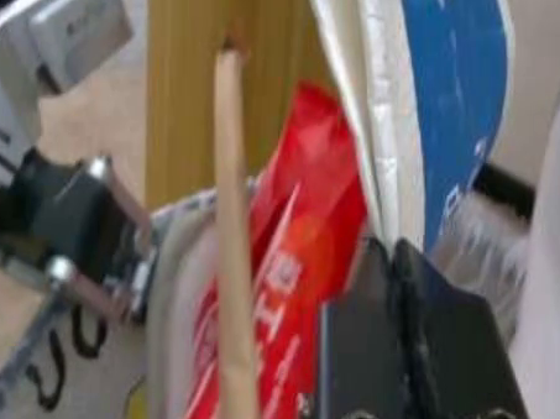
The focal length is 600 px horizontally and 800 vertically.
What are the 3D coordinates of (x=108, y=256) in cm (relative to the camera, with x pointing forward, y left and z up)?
(27.8, 7.6, -1.7)

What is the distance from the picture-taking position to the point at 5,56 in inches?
9.59

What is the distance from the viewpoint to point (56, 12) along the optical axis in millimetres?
253

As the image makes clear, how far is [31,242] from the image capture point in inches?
10.14

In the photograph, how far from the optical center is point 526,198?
1.166m

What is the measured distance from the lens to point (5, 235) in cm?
25.8

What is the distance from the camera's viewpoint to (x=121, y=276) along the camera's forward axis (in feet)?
0.957

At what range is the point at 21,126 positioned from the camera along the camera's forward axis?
248mm

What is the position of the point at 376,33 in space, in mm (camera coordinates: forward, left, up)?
(150, -24, 32)

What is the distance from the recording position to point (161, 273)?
310 millimetres

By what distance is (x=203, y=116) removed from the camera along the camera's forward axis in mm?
861
